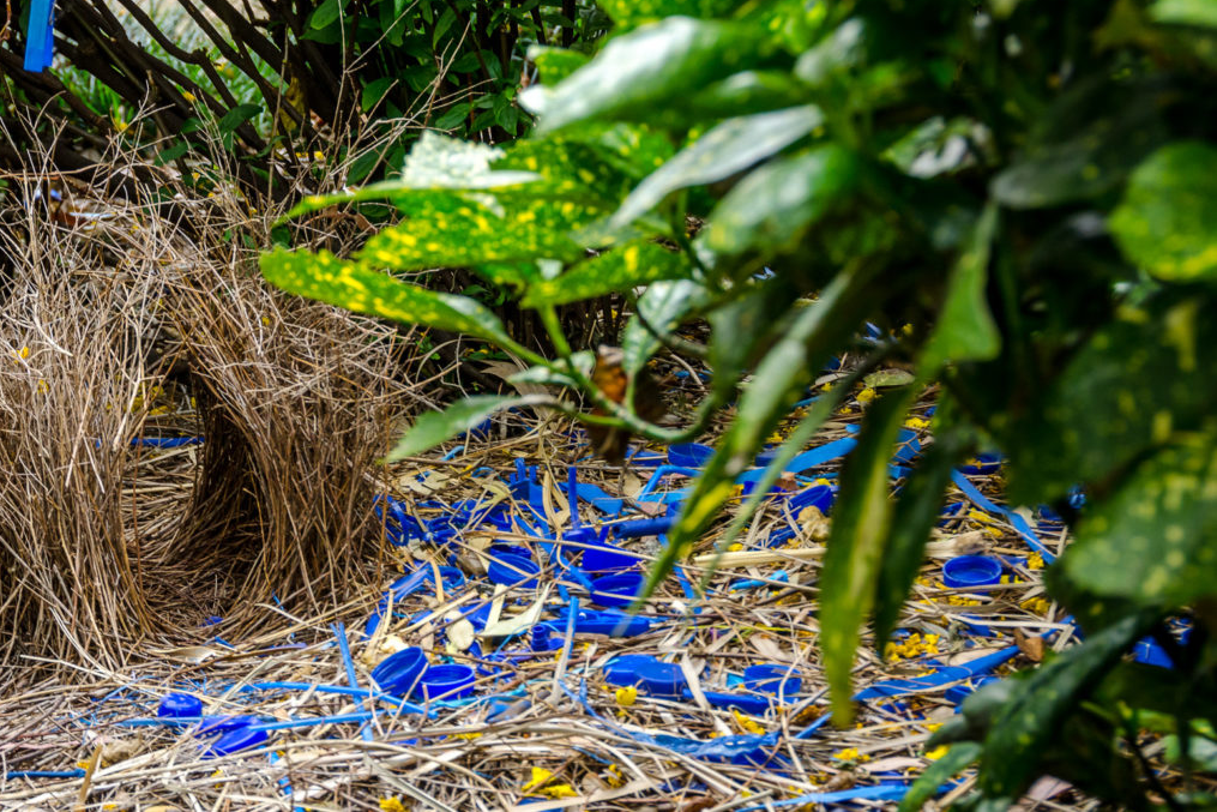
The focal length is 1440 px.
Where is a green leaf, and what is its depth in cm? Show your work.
Position in the image: (857, 543)
Endpoints: (837, 722), (885, 395)
Size in the image = sqrt((885 - 837)^2 + (722 - 395)^2) = 331 px
Physical size ≈ 12.8 cm
Depth = focal length * physical size / size in the image = 1440 * 12.8 / 331 = 55.7 cm
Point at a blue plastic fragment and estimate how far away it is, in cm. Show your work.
Position in the image: (838, 795)
Endpoints: (740, 810), (908, 787)
Size in the image = sqrt((908 - 740)^2 + (810 - 787)^2) = 170 px
Physical size ≈ 10.6 cm
Depth = focal length * physical size / size in the image = 1440 * 10.6 / 170 = 89.8 cm
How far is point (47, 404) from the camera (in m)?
1.171
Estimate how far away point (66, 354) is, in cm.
116.6
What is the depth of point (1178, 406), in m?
0.515
